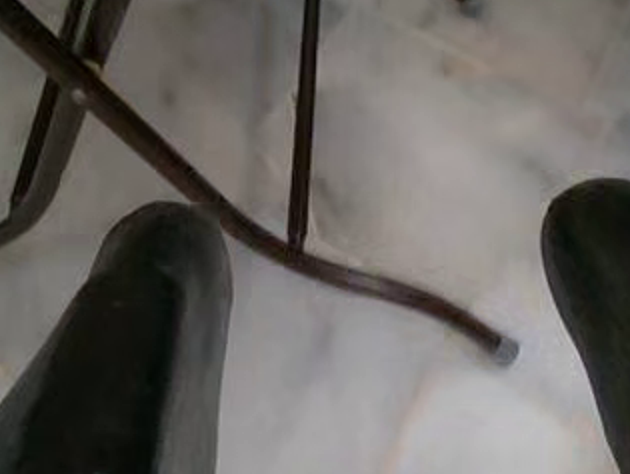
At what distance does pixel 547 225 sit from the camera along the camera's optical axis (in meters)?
0.107

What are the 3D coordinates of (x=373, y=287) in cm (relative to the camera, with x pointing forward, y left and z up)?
(67.6, -4.9, -4.3)

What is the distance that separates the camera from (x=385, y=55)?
0.950 m

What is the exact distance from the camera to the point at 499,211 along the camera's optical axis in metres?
0.828

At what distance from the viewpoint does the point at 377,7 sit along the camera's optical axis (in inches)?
39.12

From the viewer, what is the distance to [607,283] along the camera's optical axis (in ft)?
0.281

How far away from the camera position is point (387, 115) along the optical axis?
35.50 inches

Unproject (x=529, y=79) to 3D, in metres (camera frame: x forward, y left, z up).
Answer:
(0.916, -0.242, 0.177)

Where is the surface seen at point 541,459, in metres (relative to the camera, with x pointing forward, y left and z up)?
(0.696, -0.196, -0.193)

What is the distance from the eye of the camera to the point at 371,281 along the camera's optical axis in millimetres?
676

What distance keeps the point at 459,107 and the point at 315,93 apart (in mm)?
162

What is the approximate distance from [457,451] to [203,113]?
18.34 inches

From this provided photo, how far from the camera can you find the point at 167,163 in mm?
584

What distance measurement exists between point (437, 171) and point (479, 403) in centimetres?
25.6

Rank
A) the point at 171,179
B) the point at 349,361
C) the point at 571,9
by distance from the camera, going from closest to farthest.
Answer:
1. the point at 171,179
2. the point at 349,361
3. the point at 571,9

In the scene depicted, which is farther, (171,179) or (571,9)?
(571,9)

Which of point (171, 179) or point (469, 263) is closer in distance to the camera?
point (171, 179)

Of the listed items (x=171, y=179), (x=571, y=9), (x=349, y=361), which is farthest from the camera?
(x=571, y=9)

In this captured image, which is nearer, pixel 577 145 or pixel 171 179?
pixel 171 179

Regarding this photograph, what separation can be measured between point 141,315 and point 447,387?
69.2cm

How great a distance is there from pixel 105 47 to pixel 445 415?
42.7 cm

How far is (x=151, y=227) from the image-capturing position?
9.1cm

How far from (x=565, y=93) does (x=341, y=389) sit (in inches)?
16.73
